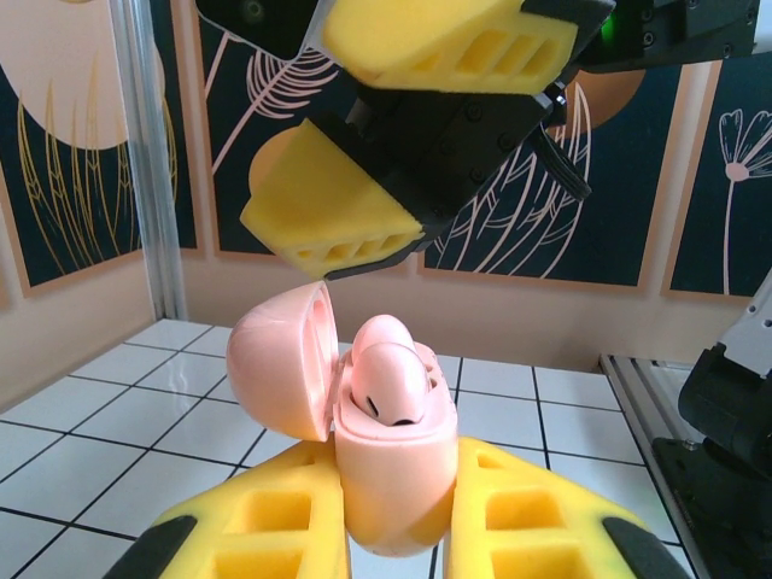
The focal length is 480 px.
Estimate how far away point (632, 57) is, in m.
0.217
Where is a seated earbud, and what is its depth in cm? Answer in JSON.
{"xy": [390, 379], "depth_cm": 7.4}
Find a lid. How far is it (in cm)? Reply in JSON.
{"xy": [282, 344], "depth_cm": 7.3}
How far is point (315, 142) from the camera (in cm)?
16.1
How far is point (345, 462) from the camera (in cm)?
7.2
